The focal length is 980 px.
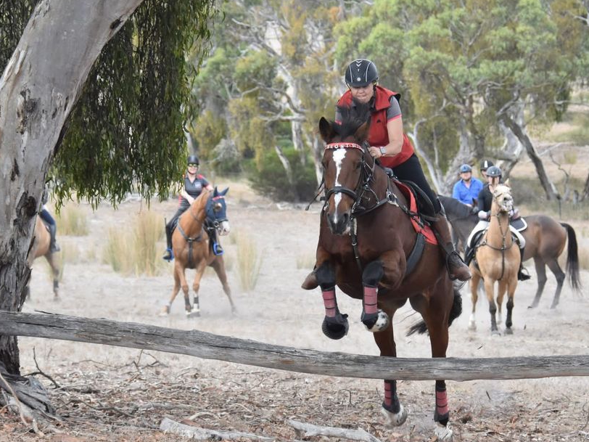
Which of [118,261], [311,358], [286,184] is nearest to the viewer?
[311,358]

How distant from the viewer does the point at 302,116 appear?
38.9m

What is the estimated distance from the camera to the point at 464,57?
3168cm

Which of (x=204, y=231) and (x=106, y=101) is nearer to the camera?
(x=106, y=101)

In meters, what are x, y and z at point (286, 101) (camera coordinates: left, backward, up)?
(0.31, -41.20, 4.97)

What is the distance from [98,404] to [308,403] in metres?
2.09

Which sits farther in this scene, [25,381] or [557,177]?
[557,177]

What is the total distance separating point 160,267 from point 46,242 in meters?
3.79

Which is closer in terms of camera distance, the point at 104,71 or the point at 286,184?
the point at 104,71

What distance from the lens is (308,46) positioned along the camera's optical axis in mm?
39163

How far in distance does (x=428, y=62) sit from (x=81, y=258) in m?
14.1

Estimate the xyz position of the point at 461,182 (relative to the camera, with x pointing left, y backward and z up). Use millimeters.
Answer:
(-2922, -17077, 673)

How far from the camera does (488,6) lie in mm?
32250

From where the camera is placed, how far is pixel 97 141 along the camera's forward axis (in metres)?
8.75

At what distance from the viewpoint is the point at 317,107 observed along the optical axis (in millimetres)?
37128

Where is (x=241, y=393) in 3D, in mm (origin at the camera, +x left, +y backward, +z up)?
(521, -9797, -1707)

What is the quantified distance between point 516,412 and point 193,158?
7.84 m

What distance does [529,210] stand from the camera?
114 feet

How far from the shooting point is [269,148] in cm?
4079

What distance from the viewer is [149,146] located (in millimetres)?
8962

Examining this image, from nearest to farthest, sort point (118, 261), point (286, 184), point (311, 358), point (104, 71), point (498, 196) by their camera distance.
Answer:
point (311, 358) < point (104, 71) < point (498, 196) < point (118, 261) < point (286, 184)

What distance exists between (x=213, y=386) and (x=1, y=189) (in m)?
3.63

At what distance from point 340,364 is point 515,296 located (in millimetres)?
12326
